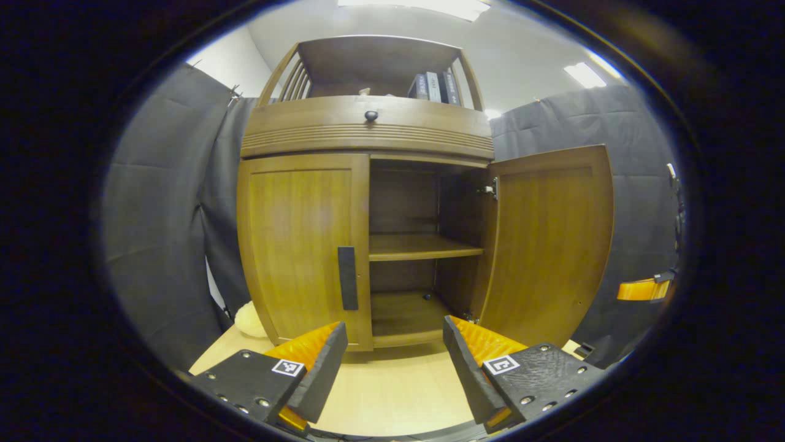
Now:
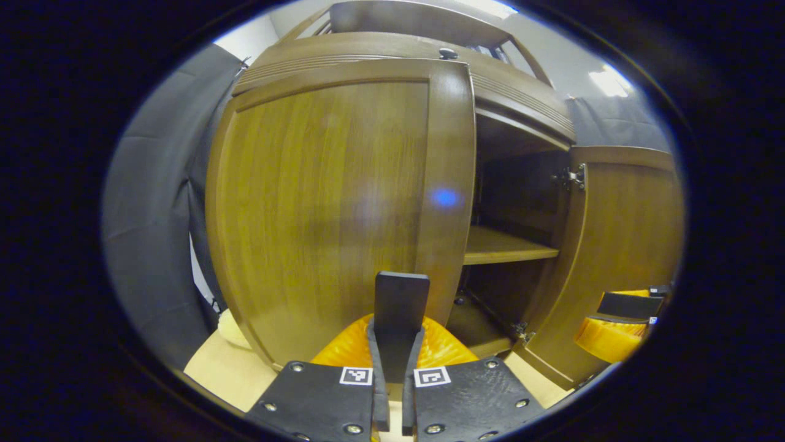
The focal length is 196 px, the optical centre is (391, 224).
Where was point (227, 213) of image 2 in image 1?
[269, 217]
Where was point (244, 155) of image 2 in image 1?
[275, 191]
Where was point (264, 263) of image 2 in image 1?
[287, 238]
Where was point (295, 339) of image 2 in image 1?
[298, 281]
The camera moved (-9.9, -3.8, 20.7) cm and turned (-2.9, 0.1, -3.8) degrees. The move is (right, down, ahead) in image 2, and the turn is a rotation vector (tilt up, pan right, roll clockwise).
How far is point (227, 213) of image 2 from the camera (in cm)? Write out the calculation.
Match in image 1: (269, 217)
Lens distortion: too large to triangulate
Estimated depth ≈ 12.9 cm
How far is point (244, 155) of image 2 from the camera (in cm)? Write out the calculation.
Match in image 1: (275, 191)
Lens distortion: too large to triangulate
Estimated depth ≈ 12.2 cm
